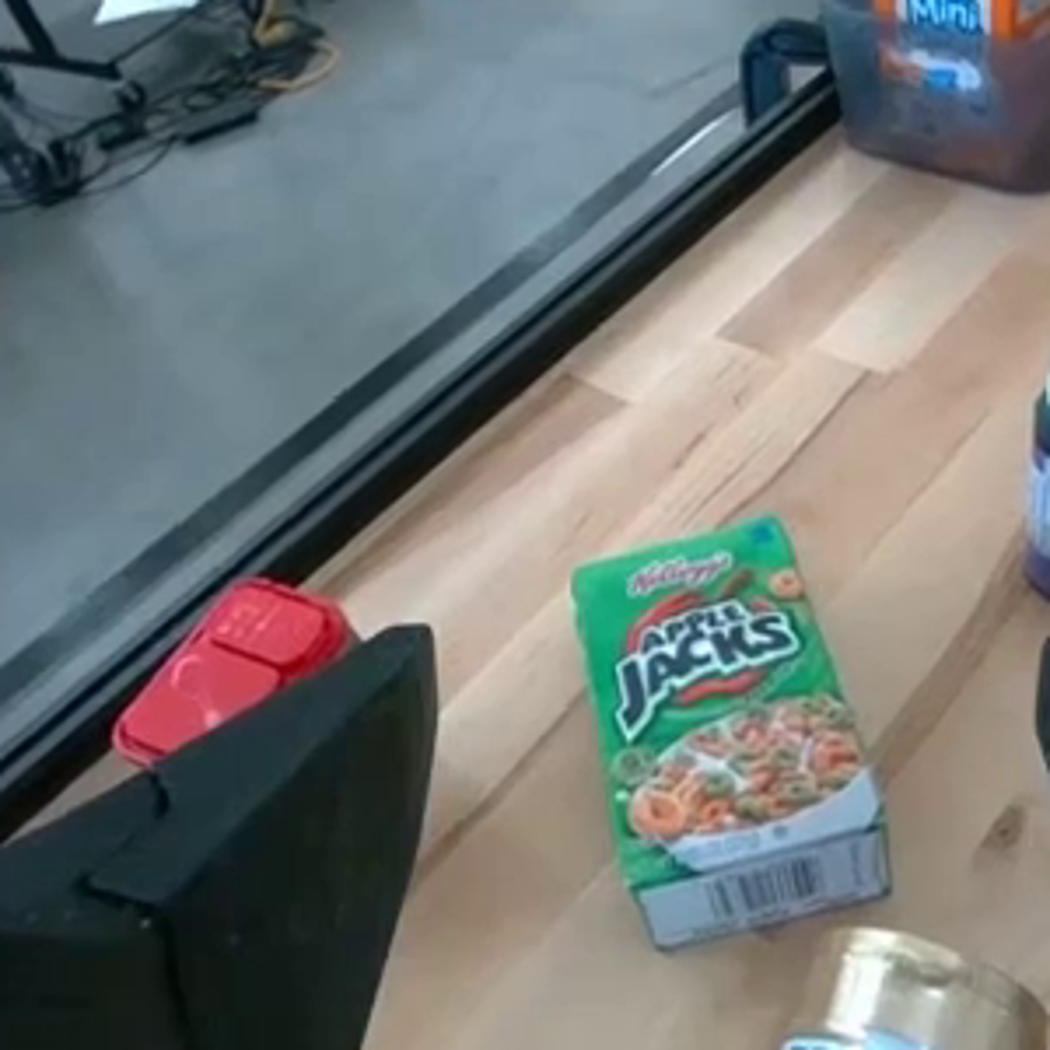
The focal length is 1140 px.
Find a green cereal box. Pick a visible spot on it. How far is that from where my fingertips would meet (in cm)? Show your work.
Where the fingertips would meet: at (741, 677), depth ~ 11.0 cm
Green cereal box: at (722, 719), depth ~ 33.1 cm
Ahead = object depth - fingertip depth = 33.1 - 11.0 = 22.1 cm
Right of the fingertips ~ 1.5 cm
Down from the fingertips ~ 5.1 cm
Distance = sqrt(ahead**2 + right**2 + down**2) = sqrt(22.1**2 + 1.5**2 + 5.1**2) = 22.7 cm
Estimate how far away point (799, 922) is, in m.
0.326
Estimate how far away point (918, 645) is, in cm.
38.4
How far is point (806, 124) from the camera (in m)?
0.605
